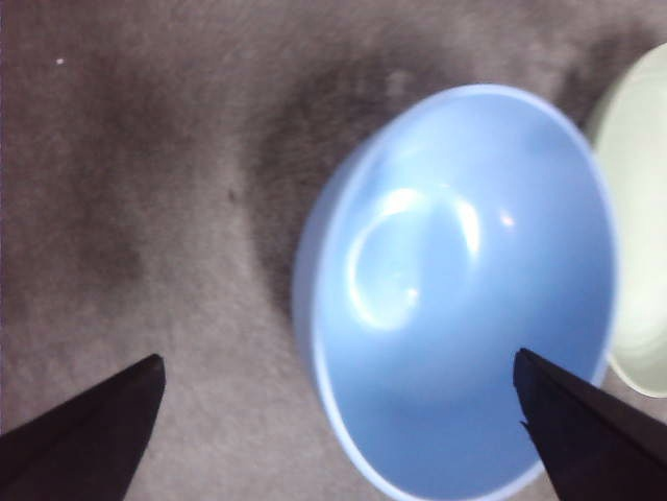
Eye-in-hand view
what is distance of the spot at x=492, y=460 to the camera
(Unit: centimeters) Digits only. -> 16.2
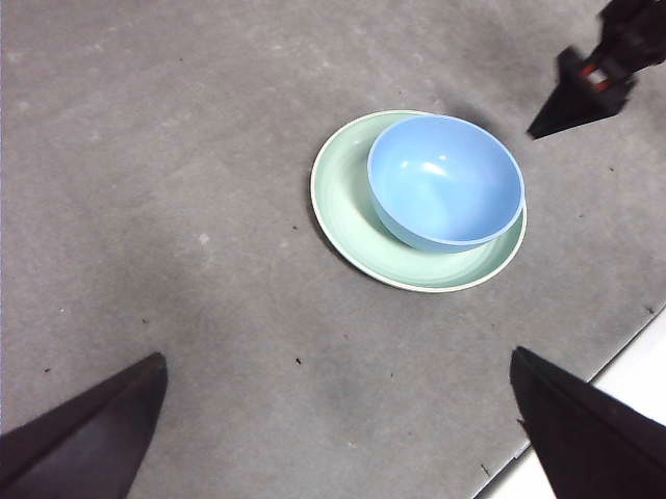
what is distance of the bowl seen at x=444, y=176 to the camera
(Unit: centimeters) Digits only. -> 45.9
